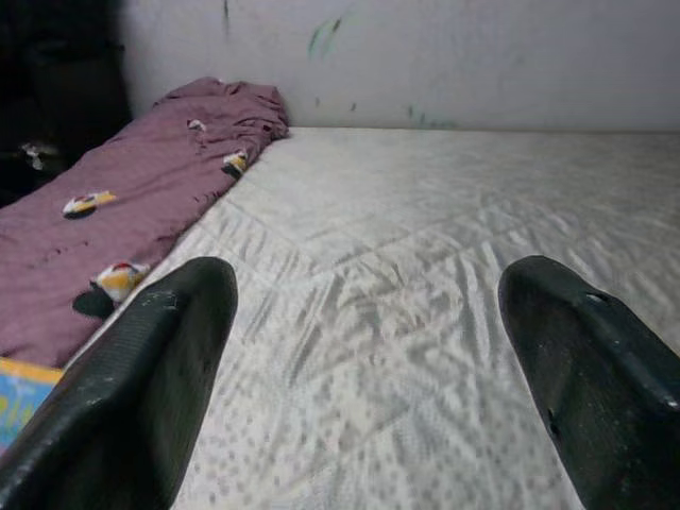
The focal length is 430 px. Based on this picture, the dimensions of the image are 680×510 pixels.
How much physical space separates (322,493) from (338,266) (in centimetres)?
37.2

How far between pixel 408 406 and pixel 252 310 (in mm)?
258

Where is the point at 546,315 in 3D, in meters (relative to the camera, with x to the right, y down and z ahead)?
(0.038, 0.011, 0.081)

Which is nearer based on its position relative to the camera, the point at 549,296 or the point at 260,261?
the point at 549,296

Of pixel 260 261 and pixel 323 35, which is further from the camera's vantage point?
pixel 323 35

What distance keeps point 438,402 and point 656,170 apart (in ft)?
3.06

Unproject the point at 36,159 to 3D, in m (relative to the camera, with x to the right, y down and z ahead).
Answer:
(-0.888, -0.277, 1.231)

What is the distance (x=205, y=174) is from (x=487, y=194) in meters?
0.63

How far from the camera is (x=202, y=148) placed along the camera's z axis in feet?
3.64

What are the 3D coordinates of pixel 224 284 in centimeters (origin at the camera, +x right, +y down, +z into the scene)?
(-2.7, 0.6, 9.6)

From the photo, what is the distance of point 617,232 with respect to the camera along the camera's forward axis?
77.1 centimetres

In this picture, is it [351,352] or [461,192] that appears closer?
[351,352]

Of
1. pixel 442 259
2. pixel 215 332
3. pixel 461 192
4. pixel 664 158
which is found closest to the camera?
pixel 215 332

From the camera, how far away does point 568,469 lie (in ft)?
0.25

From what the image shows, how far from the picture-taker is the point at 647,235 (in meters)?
0.76

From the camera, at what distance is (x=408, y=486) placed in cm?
37.8

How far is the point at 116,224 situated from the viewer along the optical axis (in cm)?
79.1

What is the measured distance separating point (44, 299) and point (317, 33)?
3.528ft

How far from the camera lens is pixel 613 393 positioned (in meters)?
0.06

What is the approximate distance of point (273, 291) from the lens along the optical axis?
63.8 cm

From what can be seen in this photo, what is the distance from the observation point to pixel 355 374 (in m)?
0.49

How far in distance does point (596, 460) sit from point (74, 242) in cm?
84.6

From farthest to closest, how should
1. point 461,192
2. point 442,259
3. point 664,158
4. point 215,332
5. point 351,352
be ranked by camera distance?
point 664,158 > point 461,192 > point 442,259 > point 351,352 > point 215,332
